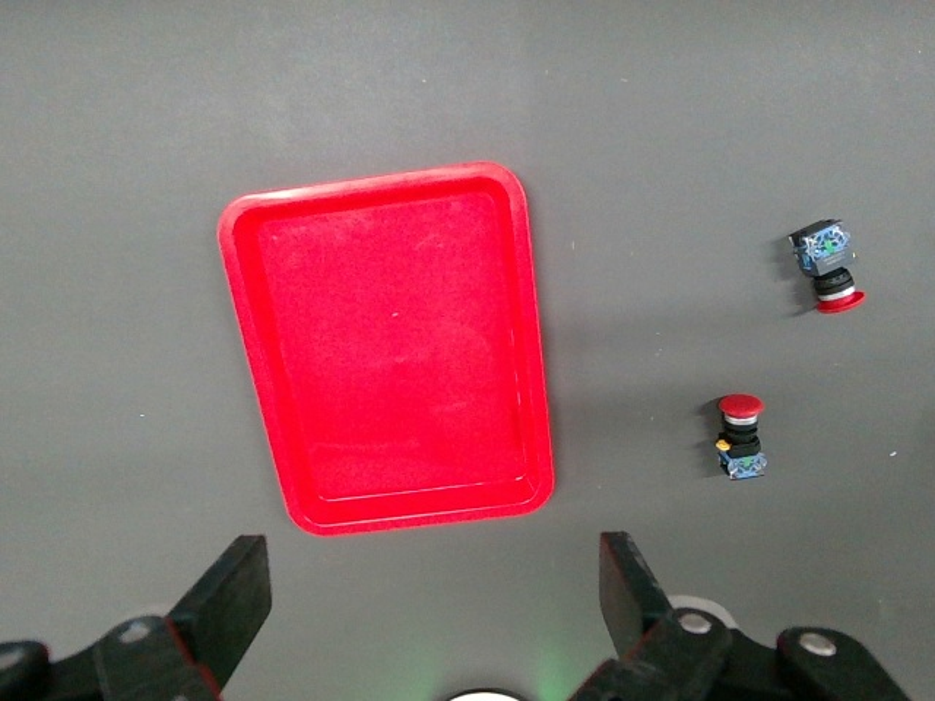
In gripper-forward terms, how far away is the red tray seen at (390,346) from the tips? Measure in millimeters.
approximately 376 mm
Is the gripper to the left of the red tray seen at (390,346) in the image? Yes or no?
no
